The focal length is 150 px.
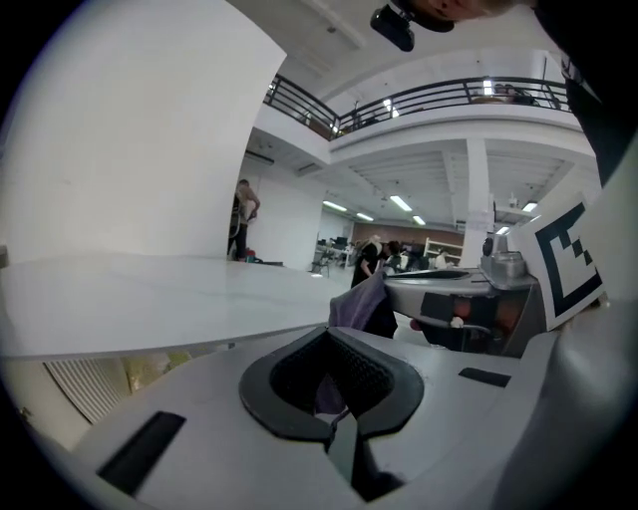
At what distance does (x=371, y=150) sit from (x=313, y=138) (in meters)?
1.12

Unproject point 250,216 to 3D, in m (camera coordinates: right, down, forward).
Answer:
(-1.390, -0.722, 2.709)

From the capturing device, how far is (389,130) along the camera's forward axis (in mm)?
1773

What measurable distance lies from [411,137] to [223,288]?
2.56m

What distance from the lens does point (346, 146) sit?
8.057 feet

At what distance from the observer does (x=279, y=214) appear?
376.5 centimetres

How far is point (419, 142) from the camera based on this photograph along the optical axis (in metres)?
1.51

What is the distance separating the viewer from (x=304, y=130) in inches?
88.71

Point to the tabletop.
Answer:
(150,299)

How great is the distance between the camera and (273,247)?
3.84 metres

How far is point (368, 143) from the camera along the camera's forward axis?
2.10 m

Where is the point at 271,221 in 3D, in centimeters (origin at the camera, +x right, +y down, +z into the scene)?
(-128.9, -81.8, 365.9)

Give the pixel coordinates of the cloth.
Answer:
[358,305]

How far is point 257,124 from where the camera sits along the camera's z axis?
171.8cm

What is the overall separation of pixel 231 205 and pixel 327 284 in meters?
0.54
